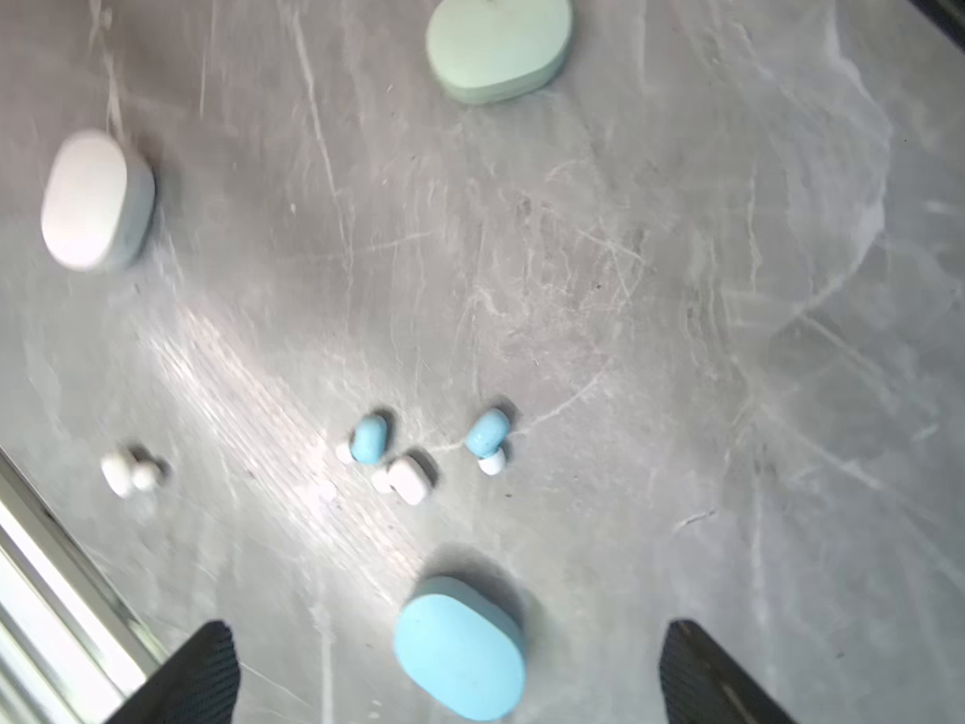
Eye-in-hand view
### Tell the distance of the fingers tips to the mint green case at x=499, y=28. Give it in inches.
Approximately 8.3 inches

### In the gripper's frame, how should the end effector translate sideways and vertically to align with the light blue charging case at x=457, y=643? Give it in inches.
Right: 0.2 inches and down: 4.7 inches

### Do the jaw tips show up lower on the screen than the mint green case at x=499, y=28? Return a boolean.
True

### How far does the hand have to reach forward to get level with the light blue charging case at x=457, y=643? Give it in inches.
Approximately 3.4 inches

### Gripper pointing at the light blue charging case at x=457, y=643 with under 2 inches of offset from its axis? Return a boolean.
False

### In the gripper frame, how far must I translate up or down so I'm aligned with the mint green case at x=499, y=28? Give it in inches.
Up: 3.8 inches

